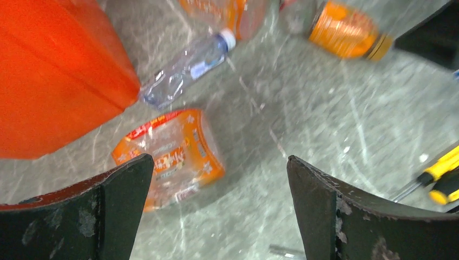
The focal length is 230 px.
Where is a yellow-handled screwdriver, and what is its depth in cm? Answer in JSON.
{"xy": [446, 163], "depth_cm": 31.3}
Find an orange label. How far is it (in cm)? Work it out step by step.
Position in the image: (345, 31)
Opposite edges: (319, 18), (372, 45)
Size in the image = sqrt((372 - 319)**2 + (45 - 18)**2) = 59 px
Real size ~ 8.6 cm
Depth = focal length * real size / size in the image = 230 * 8.6 / 59 = 33.5 cm
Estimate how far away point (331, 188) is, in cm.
8.9
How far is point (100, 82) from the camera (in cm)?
30.5
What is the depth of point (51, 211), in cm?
6.5
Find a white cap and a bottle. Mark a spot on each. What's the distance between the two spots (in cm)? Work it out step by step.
White cap: at (227, 34), depth ~ 36.9 cm
Bottle: at (204, 53), depth ~ 36.1 cm
Difference in the image plane ~ 4.8 cm
Depth difference = 36.9 - 36.1 = 0.8 cm
Straight-line distance = sqrt(difference in the image plane**2 + depth difference**2) = sqrt(4.8**2 + 0.8**2) = 4.9 cm
